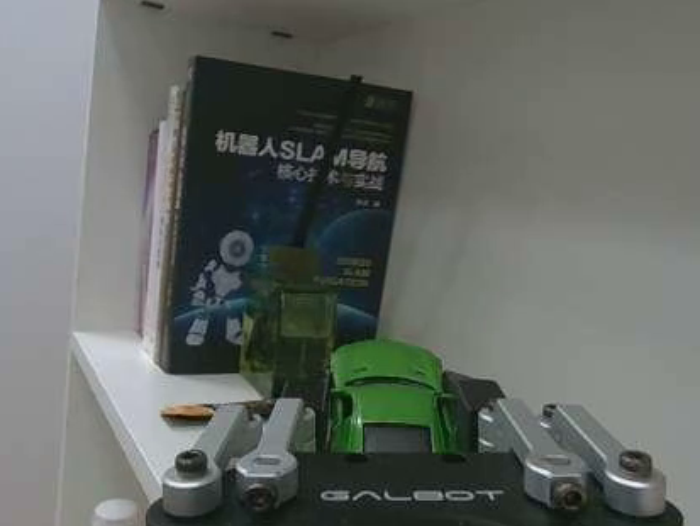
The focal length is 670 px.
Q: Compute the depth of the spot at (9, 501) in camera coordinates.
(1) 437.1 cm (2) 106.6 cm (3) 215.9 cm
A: 2
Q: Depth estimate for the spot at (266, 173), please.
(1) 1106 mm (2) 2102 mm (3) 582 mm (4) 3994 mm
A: 3
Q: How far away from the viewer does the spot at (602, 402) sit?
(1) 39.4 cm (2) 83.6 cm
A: 1
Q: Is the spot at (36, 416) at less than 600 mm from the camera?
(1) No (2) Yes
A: 1
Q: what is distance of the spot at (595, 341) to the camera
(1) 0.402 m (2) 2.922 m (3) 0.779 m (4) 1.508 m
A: 1
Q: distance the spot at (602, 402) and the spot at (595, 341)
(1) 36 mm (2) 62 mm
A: 1
